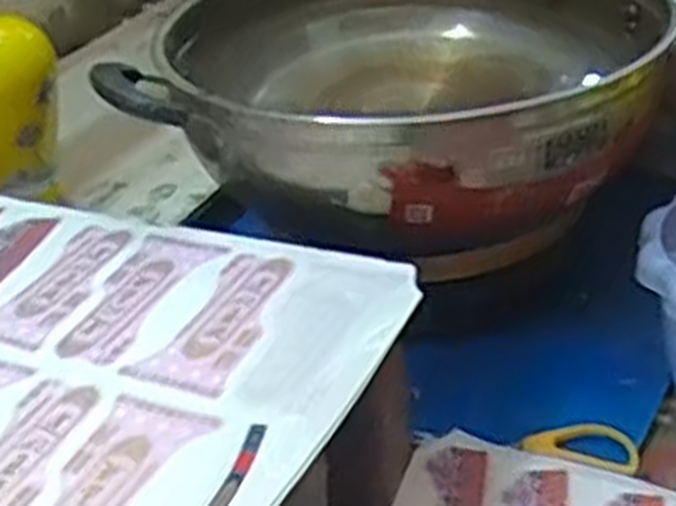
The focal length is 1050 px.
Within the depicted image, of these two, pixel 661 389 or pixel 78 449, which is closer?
pixel 78 449

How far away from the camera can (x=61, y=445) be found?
1.512ft

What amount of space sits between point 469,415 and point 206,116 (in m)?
0.245

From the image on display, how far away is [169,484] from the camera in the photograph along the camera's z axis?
0.431 m

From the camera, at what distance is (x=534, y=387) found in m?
0.670

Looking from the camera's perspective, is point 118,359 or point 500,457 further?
point 500,457

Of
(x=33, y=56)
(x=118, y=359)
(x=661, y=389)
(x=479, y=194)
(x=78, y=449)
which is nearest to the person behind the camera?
(x=78, y=449)

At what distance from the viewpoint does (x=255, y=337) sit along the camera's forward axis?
0.503 metres

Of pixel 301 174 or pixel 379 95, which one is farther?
pixel 379 95

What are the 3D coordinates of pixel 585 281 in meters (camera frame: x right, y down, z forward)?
(0.178, 0.020, 0.752)

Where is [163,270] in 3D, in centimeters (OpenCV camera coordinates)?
(-9.3, 0.9, 56.8)

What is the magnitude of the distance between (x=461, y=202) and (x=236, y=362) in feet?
0.549

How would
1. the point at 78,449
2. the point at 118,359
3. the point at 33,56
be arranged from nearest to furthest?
the point at 78,449 < the point at 118,359 < the point at 33,56

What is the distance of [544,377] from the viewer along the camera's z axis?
673mm

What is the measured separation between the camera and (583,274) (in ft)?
2.458

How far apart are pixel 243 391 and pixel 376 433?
0.346 feet

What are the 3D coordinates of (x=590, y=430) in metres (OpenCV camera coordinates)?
(0.146, 0.102, 0.605)

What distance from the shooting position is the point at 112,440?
1.506ft

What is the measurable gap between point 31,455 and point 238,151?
0.727 ft

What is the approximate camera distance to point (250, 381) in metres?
0.479

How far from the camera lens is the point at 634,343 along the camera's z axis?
2.222ft

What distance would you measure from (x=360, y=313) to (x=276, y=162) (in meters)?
0.124

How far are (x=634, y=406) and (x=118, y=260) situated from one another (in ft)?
1.054
